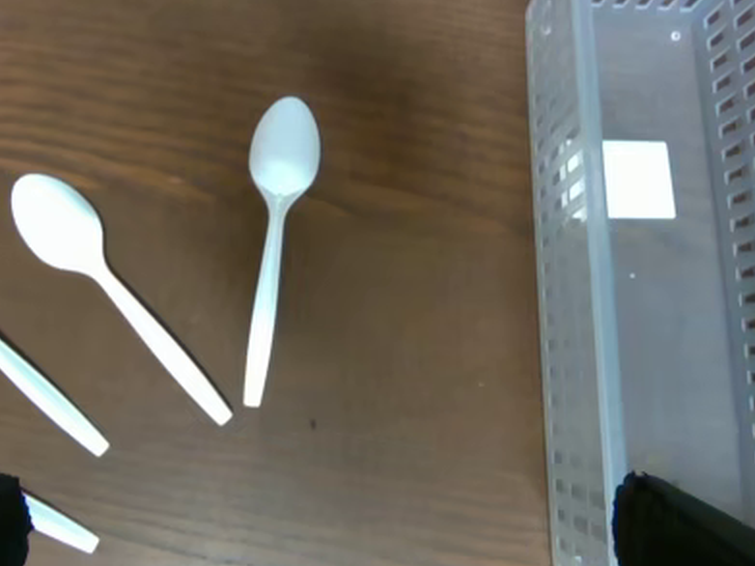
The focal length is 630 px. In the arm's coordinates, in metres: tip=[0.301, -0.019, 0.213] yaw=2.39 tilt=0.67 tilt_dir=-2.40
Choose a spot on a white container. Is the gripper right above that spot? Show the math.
White container: at (730, 342)
Spot straight below the gripper: (281, 448)
Error right in the picture: about 0.238 m
Error up in the picture: about 0.057 m
Picture right, in the arm's axes = (cos(yaw), sin(yaw)) = (cos(2.39), sin(2.39)) = (-0.731, 0.683)
Picture up, in the arm's axes = (-sin(yaw), cos(yaw)) = (-0.683, -0.731)
Move = error right * picture right + error up * picture up = 0.238 * (-0.731, 0.683) + 0.057 * (-0.683, -0.731) = (-0.213, 0.121) m
New position = tip + move = (0.301, -0.019) + (-0.213, 0.121) = (0.088, 0.102) m
Distance to move = sqrt((-0.213)^2 + 0.121^2) = 0.245 m
Lined up (within 0.02 m)? 0.245 >= 0.02, so no
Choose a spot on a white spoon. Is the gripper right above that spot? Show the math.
White spoon: at (53, 211)
Spot straight below the gripper: (281, 448)
Error right in the picture: about -0.123 m
Error up in the picture: about 0.118 m
Picture right, in the arm's axes = (cos(yaw), sin(yaw)) = (cos(2.39), sin(2.39)) = (-0.731, 0.683)
Picture up, in the arm's axes = (-sin(yaw), cos(yaw)) = (-0.683, -0.731)
Move = error right * picture right + error up * picture up = -0.123 * (-0.731, 0.683) + 0.118 * (-0.683, -0.731) = (0.009, -0.170) m
New position = tip + move = (0.301, -0.019) + (0.009, -0.170) = (0.310, -0.189) m
Distance to move = sqrt(0.009^2 + (-0.170)^2) = 0.170 m
Lined up (within 0.02 m)? 0.170 >= 0.02, so no
